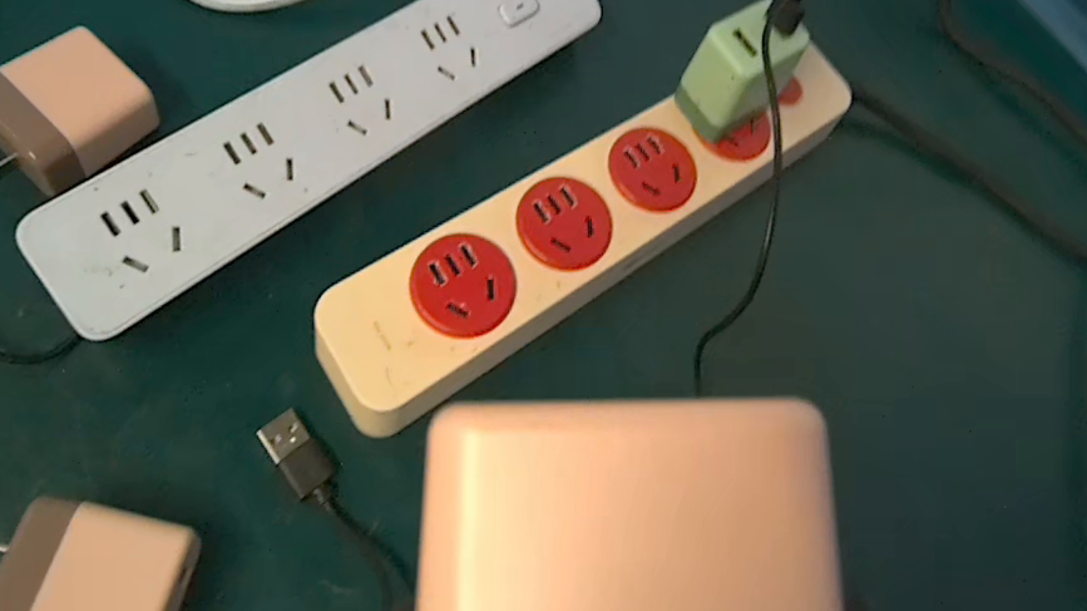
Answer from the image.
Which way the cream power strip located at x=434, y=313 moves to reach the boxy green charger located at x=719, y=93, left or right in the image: right.
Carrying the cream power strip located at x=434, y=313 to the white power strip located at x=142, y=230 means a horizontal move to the left in the frame.
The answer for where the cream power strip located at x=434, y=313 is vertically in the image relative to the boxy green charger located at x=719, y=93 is down.
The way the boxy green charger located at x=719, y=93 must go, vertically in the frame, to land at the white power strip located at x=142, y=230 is down.
